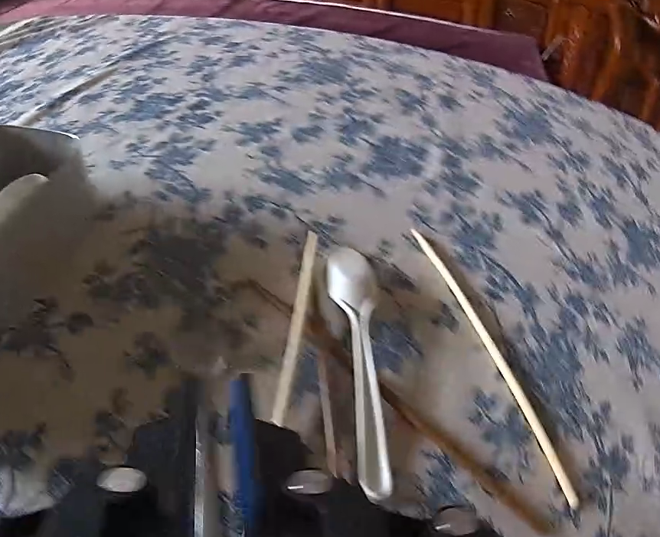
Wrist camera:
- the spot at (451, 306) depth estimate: 27.3 cm
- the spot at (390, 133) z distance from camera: 40.2 cm
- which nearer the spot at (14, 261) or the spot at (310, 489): the spot at (310, 489)
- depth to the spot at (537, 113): 47.8 cm
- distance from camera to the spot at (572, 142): 44.4 cm
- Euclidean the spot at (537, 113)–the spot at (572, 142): 5.7 cm
